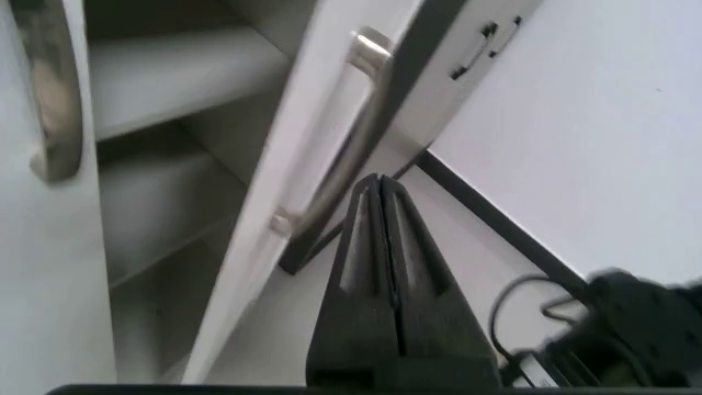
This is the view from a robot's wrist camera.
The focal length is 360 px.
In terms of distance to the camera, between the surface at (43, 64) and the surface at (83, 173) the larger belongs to the surface at (83, 173).
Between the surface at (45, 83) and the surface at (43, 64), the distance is 0.7 cm.
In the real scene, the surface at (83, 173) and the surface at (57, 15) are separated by 7.2 cm, point to point.
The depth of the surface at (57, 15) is 11.9 cm.
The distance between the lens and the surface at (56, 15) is 11.9 cm.
